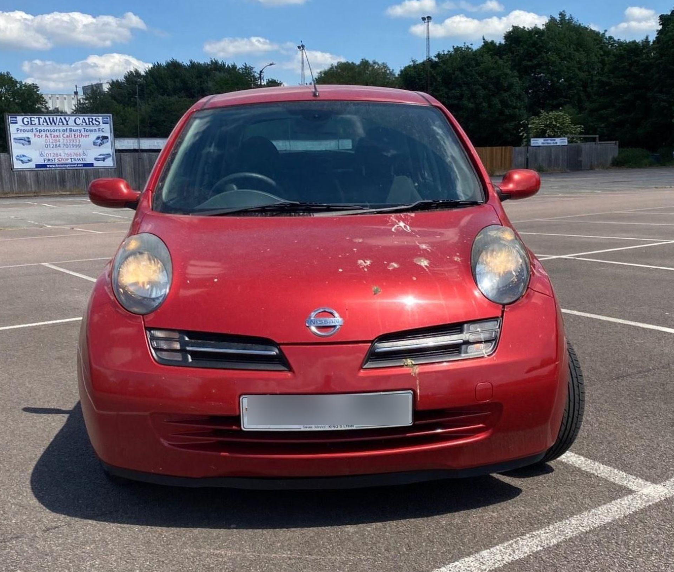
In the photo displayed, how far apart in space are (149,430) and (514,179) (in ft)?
7.65

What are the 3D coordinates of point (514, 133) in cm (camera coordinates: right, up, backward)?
(1612, 1382, -6886)

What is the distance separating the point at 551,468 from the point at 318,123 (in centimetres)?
195

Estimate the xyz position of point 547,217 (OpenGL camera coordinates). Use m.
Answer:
(4.69, 1.52, -16.92)

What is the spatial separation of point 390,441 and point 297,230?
0.94 metres

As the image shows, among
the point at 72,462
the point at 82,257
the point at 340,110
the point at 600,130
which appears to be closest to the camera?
the point at 72,462

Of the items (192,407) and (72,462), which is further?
(72,462)

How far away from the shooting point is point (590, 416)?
371 cm

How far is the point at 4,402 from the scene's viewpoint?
4083 millimetres

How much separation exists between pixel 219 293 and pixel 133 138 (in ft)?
202

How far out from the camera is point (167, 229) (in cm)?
303

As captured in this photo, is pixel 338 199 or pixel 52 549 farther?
pixel 338 199

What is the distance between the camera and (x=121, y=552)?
96.4 inches

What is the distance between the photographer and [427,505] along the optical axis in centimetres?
274

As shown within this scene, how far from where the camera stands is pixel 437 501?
109 inches

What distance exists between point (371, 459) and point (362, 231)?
912 mm

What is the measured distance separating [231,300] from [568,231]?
38.6 feet

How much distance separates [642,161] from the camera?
196ft

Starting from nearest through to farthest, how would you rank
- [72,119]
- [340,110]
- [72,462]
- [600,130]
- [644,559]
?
[644,559]
[72,462]
[340,110]
[72,119]
[600,130]

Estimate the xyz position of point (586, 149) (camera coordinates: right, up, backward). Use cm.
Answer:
(1916, 1048, -5827)

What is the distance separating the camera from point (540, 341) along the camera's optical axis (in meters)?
2.58

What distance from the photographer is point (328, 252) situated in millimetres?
2752

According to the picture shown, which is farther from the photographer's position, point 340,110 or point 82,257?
point 82,257
